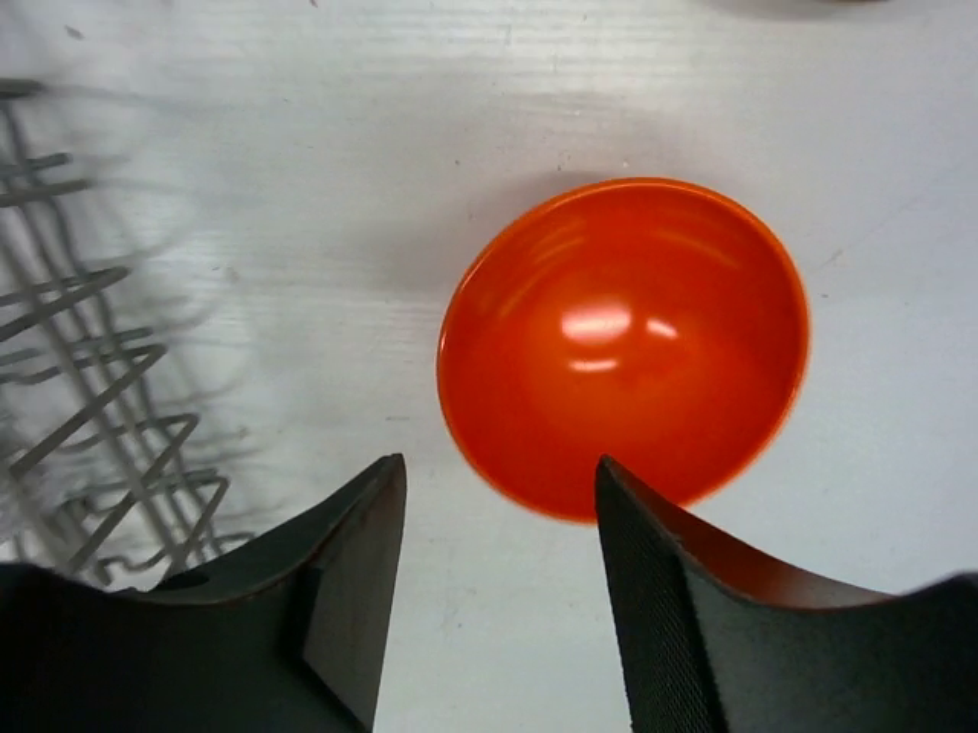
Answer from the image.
The forward distance from the fingertips along the tool axis to the orange bowl near x=630, y=324 is 75 mm.
To be in line with the orange bowl near x=630, y=324, the fingertips should slide 49 mm right.
The forward offset of the dish rack near x=107, y=466 from the gripper's fingertips along the tool axis is 42 mm.
